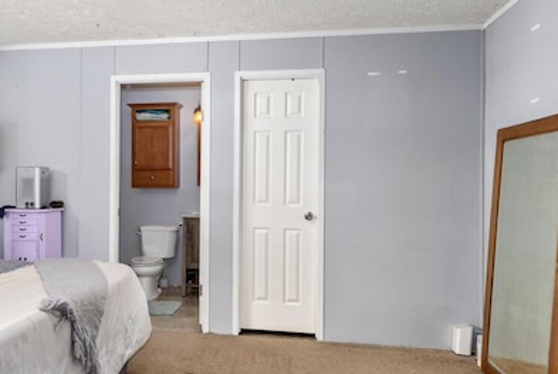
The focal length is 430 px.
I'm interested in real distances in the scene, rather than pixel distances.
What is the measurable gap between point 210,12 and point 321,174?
145 centimetres

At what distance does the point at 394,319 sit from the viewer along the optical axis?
3.43 m

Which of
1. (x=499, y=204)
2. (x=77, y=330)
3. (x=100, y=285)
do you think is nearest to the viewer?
(x=77, y=330)

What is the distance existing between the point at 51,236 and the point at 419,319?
2971mm

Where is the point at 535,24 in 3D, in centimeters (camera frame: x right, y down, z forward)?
(146, -93, 281)

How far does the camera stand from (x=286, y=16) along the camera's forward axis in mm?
3160

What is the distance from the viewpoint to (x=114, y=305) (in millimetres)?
2040

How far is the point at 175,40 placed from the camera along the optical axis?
3507mm

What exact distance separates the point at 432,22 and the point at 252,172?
5.62 feet

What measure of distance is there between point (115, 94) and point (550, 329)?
332 cm

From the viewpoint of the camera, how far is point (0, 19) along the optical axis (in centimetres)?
292

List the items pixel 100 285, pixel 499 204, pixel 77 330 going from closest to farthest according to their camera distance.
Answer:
pixel 77 330 → pixel 100 285 → pixel 499 204

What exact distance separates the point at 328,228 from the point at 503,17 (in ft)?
6.04

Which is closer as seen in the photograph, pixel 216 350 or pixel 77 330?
pixel 77 330

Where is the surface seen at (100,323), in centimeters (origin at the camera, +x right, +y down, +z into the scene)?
(-82, 63, 187)

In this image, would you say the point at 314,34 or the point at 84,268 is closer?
the point at 84,268

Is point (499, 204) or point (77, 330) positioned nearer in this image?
point (77, 330)

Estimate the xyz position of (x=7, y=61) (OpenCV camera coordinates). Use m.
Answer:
(-2.35, -1.09, 3.49)

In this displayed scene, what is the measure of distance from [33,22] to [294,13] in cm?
191

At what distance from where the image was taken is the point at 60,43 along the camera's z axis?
3.50 meters

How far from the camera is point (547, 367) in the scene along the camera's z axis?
2.37m

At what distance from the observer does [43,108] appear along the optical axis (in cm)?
350

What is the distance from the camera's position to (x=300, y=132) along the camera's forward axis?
3.60 meters
